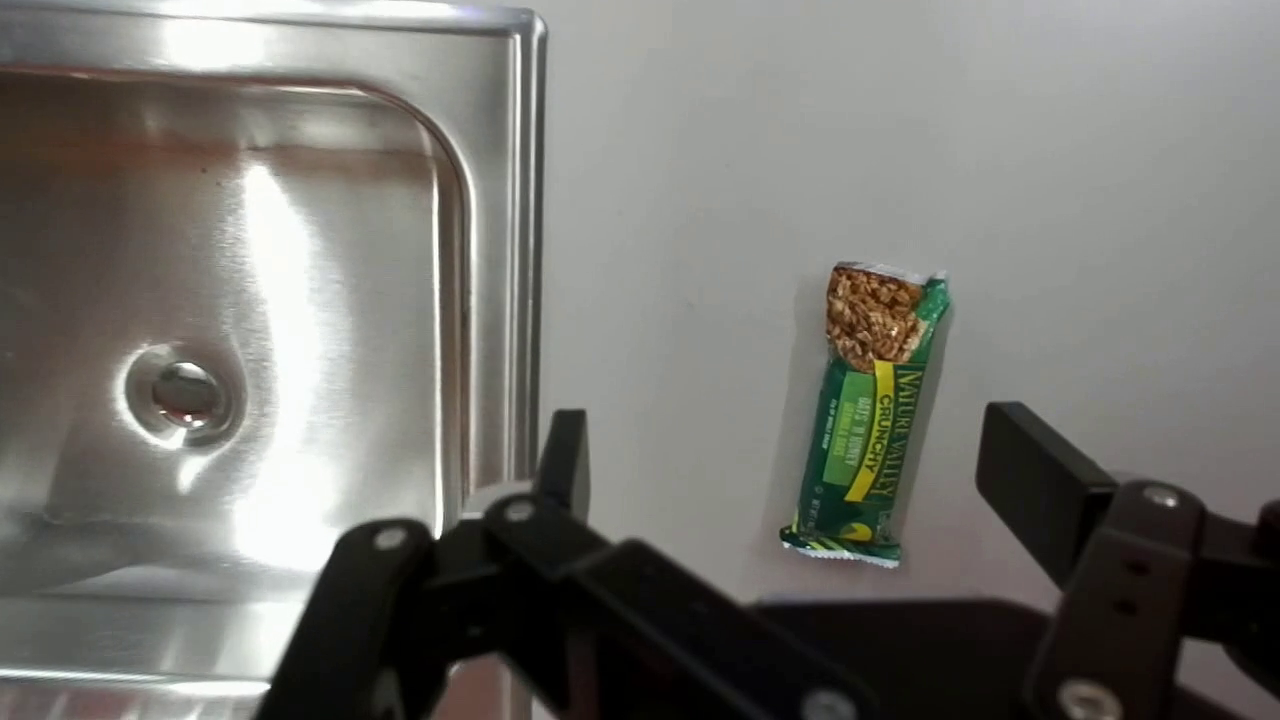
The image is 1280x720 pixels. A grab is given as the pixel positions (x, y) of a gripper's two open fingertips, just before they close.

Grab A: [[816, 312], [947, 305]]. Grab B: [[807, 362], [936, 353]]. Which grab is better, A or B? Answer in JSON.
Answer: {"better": "B", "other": "off_balance"}

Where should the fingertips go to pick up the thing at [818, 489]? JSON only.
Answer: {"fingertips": [[791, 408], [922, 421]]}

